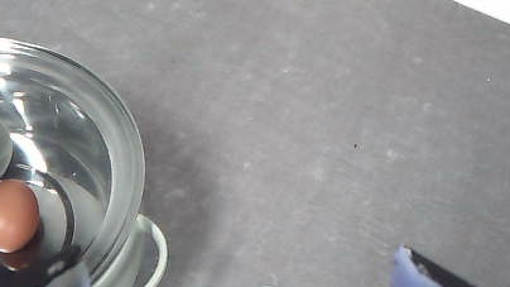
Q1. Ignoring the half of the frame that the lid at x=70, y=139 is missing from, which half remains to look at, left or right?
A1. Left.

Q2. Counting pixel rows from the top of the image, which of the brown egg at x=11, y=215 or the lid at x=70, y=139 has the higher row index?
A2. The brown egg.

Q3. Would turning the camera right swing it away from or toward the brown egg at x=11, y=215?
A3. Away from.

